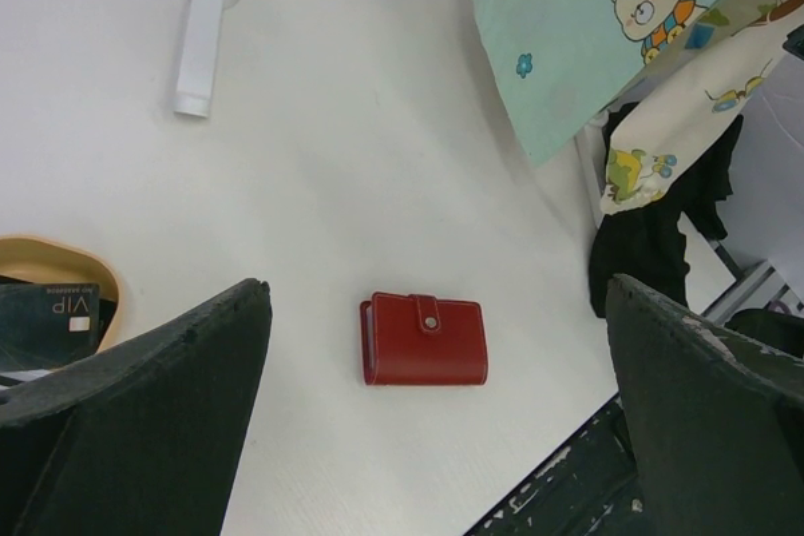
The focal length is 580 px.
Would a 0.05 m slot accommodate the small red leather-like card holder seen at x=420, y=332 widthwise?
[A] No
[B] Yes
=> [A]
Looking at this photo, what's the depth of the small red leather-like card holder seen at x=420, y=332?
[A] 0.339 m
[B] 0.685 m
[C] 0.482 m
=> [C]
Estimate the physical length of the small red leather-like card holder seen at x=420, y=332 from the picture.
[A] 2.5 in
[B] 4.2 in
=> [B]
